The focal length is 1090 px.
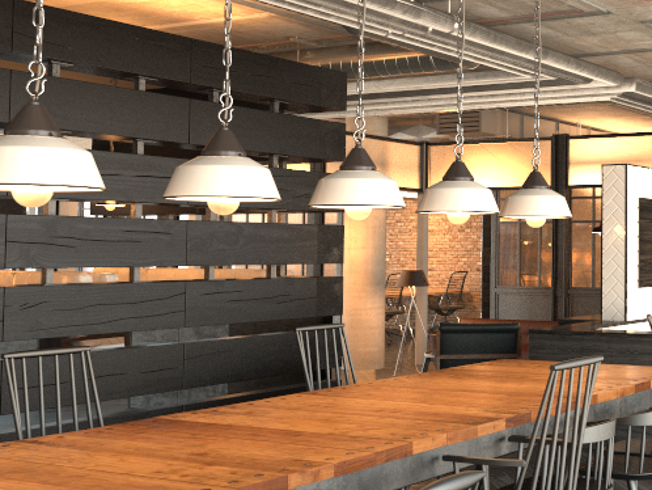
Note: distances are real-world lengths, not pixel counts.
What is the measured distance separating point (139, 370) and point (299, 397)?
8.46ft

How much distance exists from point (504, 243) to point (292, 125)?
657 centimetres

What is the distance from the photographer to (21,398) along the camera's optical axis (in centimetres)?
652

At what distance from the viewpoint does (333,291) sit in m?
8.41

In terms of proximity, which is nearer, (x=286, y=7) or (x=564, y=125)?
(x=286, y=7)

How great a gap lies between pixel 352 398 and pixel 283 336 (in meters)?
3.43

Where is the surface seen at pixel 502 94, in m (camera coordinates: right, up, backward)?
(1.48, 1.28, -9.27)

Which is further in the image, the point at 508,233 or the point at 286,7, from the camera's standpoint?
the point at 508,233

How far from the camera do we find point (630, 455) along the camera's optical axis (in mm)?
4872

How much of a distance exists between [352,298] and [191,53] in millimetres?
6209

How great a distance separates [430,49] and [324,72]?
1294mm

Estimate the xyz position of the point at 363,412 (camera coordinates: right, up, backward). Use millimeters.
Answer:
(154, -627, -4232)

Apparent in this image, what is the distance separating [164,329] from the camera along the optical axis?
24.0ft

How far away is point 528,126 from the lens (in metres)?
13.2

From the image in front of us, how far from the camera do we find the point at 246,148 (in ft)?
25.4

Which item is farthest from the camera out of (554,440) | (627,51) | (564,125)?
(564,125)

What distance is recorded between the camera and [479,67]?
33.0ft

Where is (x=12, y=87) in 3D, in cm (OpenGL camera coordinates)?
(-161, 85, -644)

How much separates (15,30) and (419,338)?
315 inches

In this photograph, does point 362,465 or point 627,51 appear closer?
point 362,465

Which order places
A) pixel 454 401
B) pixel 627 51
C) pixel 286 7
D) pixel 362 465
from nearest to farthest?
pixel 362 465 < pixel 454 401 < pixel 286 7 < pixel 627 51

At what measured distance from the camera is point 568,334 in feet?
25.1

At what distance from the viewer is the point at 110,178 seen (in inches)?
272
